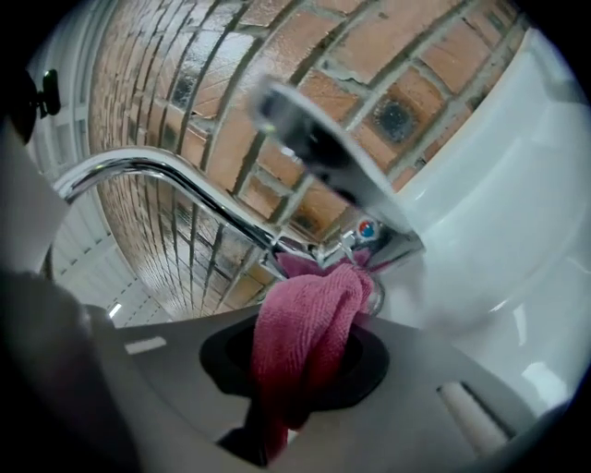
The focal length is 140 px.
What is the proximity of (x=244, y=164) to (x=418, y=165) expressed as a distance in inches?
7.09

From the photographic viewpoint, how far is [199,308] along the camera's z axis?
59.0cm

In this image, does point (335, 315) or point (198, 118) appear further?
point (198, 118)

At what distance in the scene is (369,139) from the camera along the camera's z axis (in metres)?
0.100

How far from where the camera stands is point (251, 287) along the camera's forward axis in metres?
0.284

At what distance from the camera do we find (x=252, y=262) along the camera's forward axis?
9.21 inches

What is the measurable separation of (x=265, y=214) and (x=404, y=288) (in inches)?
6.55

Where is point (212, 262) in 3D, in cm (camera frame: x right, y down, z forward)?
(-18.6, 6.3, 27.8)

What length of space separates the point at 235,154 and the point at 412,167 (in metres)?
0.185

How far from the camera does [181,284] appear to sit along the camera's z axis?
0.467m

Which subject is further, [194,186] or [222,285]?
[222,285]

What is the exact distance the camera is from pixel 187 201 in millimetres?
203

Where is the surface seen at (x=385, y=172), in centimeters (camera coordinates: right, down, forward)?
(8.2, -5.7, 11.1)

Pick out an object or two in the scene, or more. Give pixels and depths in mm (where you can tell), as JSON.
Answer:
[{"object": "tall arched spout", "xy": [166, 170]}, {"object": "lever handle", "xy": [323, 149]}, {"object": "pink cloth", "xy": [309, 323], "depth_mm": 57}]

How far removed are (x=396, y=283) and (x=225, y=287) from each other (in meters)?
0.366

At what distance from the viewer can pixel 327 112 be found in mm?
98

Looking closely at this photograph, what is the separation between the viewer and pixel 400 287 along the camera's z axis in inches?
3.84
